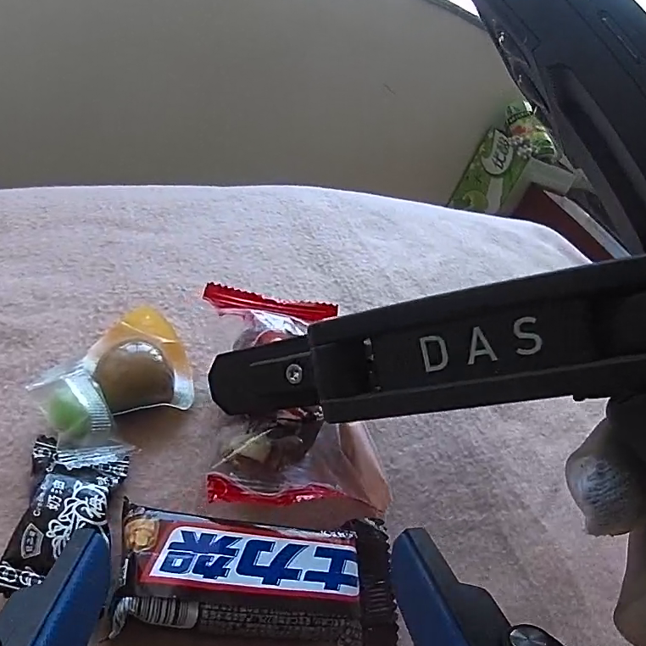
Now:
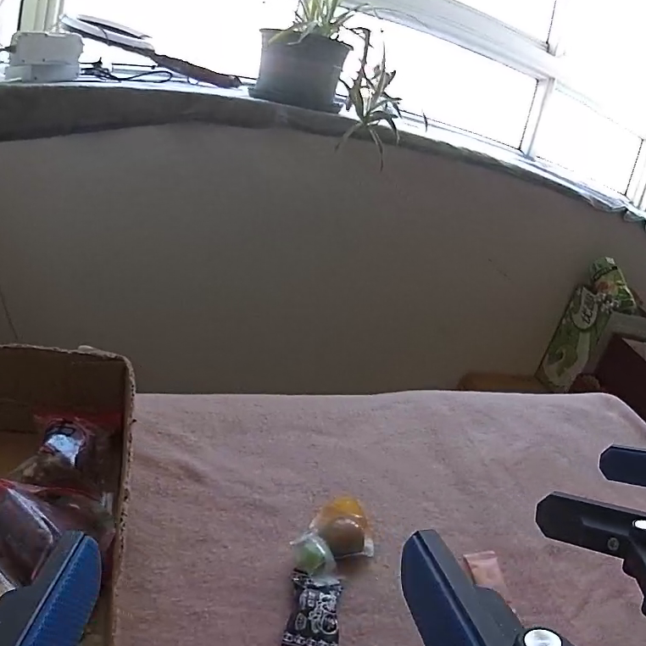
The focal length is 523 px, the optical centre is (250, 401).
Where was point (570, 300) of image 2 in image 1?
[480, 143]
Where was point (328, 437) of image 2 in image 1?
[138, 233]
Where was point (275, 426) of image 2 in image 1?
[56, 220]
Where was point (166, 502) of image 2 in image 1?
out of view
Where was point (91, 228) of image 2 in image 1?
out of view
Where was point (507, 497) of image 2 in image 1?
hidden
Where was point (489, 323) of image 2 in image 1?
[385, 159]
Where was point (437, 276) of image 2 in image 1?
[324, 100]
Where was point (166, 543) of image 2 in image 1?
out of view
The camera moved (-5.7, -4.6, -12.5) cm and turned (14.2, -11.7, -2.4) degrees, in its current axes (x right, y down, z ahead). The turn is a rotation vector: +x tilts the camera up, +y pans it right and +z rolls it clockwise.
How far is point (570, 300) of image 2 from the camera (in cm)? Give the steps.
In image 1: (480, 143)
Lens distortion: too large to triangulate
Depth ≈ 96.0 cm
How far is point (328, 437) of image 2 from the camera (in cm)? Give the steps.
In image 1: (138, 233)
Lens distortion: too large to triangulate
Depth ≈ 37.4 cm
